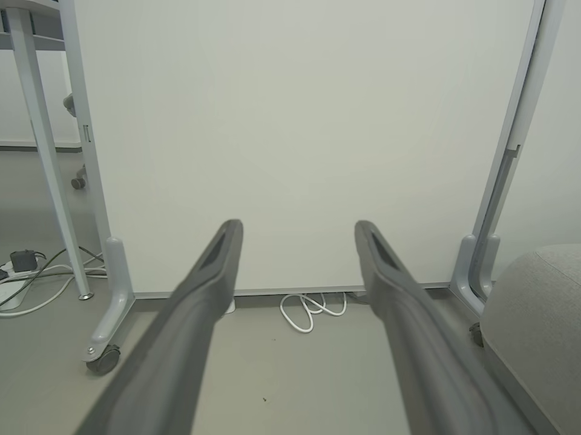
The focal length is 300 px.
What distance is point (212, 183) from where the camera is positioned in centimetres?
70.8

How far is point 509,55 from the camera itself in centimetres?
62.9

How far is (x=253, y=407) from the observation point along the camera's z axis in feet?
2.001

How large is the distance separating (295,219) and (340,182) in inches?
5.80

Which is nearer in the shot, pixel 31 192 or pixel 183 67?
pixel 183 67

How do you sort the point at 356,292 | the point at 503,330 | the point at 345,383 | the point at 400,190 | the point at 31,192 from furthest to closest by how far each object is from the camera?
the point at 31,192 > the point at 356,292 > the point at 400,190 > the point at 345,383 > the point at 503,330

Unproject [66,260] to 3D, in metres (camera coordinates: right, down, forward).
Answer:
(-0.791, 0.153, 1.078)

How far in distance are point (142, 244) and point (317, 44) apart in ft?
2.050

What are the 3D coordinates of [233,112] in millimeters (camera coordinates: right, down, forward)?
(-123, -230, 646)

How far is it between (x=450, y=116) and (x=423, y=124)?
0.225ft

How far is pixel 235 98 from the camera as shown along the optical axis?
63.5 centimetres

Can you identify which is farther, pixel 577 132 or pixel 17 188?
pixel 17 188

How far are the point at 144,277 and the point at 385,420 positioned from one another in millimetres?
657

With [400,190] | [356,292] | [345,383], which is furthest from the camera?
[356,292]

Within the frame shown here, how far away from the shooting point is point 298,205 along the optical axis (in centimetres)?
74.5

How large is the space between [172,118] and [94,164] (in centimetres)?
20.8

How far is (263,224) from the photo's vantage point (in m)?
0.759

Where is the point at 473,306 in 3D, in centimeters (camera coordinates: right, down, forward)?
(52.4, 25.6, 81.5)

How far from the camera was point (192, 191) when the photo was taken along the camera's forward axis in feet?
2.337

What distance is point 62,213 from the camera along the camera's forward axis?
83.0 cm

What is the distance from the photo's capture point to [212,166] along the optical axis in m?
0.691

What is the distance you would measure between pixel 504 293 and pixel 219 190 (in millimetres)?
663

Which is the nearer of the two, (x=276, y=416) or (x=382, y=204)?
(x=276, y=416)
